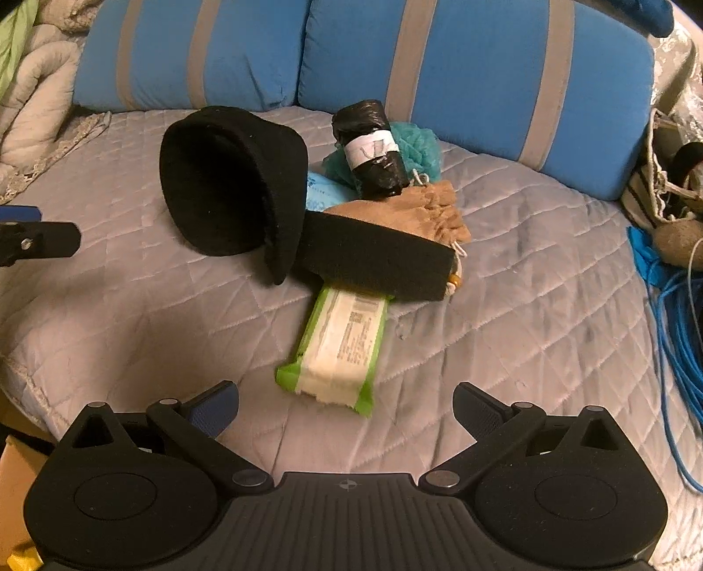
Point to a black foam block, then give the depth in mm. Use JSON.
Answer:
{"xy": [378, 259], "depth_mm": 212}

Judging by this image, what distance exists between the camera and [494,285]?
267mm

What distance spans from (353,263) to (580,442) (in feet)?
0.561

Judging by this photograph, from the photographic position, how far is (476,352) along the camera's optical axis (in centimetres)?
22.4

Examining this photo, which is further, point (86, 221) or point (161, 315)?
point (86, 221)

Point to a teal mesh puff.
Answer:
(418, 149)

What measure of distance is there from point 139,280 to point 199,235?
71 mm

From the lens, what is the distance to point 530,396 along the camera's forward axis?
205mm

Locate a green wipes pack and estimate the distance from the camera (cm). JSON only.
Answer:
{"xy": [338, 347], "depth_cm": 20.3}

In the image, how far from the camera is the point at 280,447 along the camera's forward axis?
0.183 m

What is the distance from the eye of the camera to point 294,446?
7.23 inches

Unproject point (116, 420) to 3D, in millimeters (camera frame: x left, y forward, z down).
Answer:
(67, 74, 34)

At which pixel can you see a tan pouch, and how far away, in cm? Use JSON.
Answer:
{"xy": [435, 211], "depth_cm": 25.9}

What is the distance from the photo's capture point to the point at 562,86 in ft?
1.017

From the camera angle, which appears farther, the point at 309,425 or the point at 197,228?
the point at 197,228

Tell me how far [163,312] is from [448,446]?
0.754ft

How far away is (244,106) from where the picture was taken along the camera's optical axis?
0.480 meters

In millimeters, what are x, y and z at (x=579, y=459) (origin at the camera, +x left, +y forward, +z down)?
(-55, 58, 37)

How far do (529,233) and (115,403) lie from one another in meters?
0.414

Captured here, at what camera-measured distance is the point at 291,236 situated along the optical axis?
19.8 cm

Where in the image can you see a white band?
(374,152)

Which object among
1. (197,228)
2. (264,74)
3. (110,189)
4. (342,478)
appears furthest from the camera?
(264,74)
